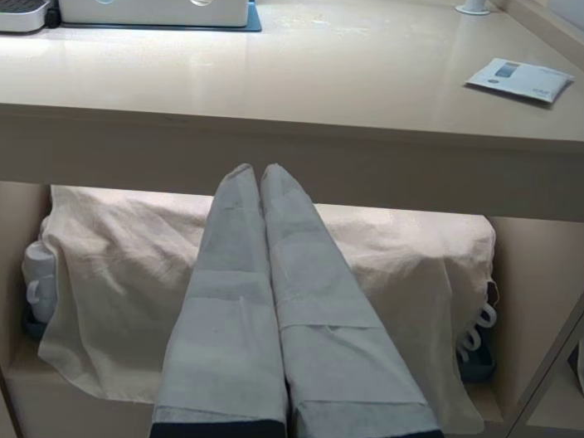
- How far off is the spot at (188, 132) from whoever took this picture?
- 566mm.
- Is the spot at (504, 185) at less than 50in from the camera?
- Yep.
